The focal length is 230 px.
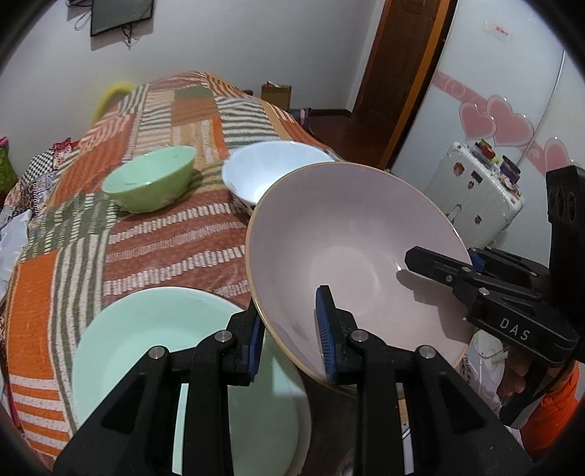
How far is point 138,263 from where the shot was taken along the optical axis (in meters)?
0.192

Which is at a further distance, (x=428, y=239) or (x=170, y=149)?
(x=170, y=149)

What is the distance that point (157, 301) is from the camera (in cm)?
15.2

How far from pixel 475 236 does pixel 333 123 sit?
1.775 m

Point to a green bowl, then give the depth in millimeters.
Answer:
[150, 183], 208 millimeters

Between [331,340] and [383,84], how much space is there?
228.1 centimetres

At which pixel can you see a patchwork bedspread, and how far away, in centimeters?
(164, 249), 20.8 centimeters

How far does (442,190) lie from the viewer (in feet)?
2.425

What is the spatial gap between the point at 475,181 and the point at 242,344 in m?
0.869

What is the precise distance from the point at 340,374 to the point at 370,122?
7.746 ft

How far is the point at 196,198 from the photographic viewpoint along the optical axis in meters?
0.265

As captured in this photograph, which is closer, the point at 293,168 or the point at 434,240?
the point at 434,240

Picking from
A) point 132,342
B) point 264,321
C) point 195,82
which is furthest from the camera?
point 195,82

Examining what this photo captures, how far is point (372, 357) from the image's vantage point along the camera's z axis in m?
0.063

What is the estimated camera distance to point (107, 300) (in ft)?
0.516

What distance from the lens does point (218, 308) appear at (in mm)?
157

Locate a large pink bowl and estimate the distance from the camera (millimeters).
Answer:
(358,252), 174 millimeters

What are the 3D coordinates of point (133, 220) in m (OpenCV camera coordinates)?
(-0.200, -0.019, 0.229)

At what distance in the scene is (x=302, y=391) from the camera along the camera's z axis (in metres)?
0.127

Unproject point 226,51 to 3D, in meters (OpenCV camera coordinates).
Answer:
(-0.457, -1.261, 1.099)

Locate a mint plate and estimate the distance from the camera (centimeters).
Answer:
(146,340), 13.9 centimeters
